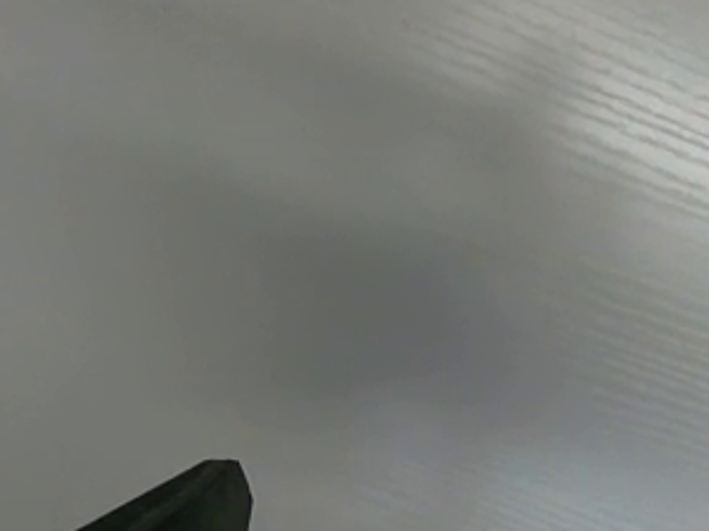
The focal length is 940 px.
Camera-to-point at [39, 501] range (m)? The point at [39, 501] has a depth from the camera of 0.341m.
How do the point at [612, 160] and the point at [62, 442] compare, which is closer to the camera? Of the point at [62, 442] and the point at [612, 160], the one nearer the lens is the point at [612, 160].
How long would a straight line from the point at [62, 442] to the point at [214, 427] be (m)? Taking depth into account, the point at [62, 442] and the point at [214, 427] are 0.053m apart.
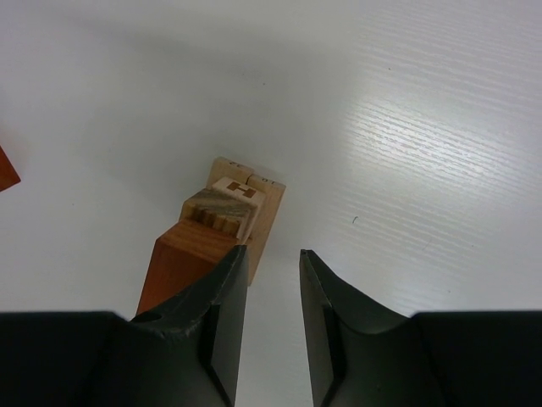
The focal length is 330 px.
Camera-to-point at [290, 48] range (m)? The point at [290, 48] has a depth from the camera of 0.202m.
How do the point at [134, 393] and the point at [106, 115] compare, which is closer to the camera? Of the point at [106, 115] and the point at [134, 393], the one nearer the lens is the point at [134, 393].
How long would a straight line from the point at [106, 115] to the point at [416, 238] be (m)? Taking depth into account, the point at [106, 115] and the point at [416, 238] are 0.228m apart.
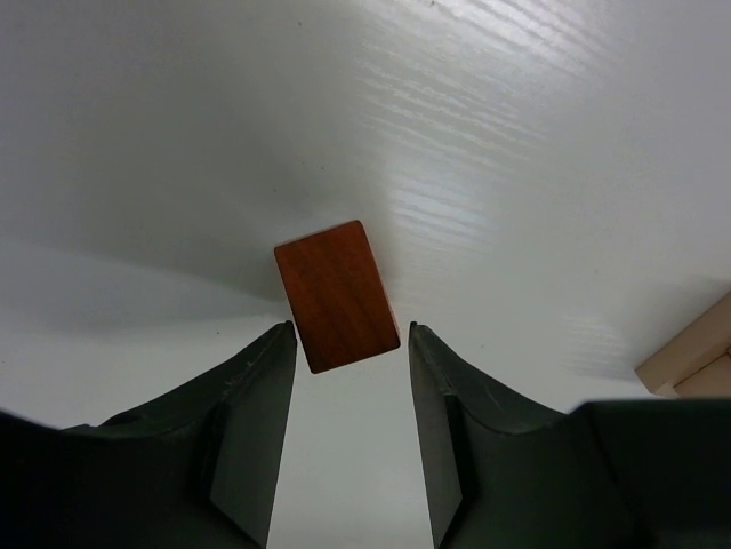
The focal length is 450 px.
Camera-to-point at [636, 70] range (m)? The point at [636, 70] has a depth from the camera of 0.123m.
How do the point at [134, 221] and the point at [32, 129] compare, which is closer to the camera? Of the point at [32, 129] and the point at [134, 221], the one nearer the lens is the point at [32, 129].
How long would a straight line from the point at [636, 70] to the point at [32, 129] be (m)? Taking depth into account, the point at [636, 70] and the point at [32, 129] are 0.158m apart.
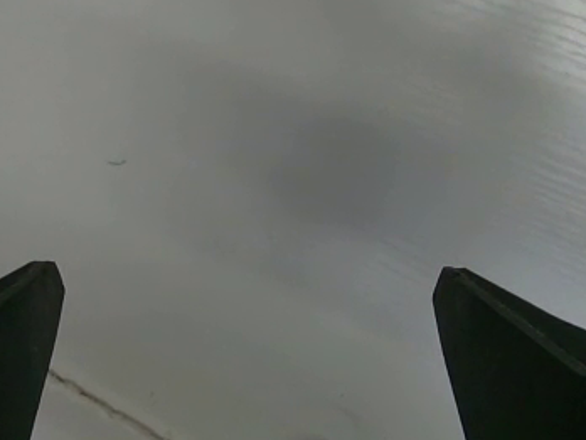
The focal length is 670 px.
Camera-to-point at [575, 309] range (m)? The point at [575, 309] has a depth from the camera of 0.295m.
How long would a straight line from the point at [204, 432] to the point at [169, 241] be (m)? Taking depth into account, the point at [204, 432] and the point at [169, 241] are 0.111m apart.
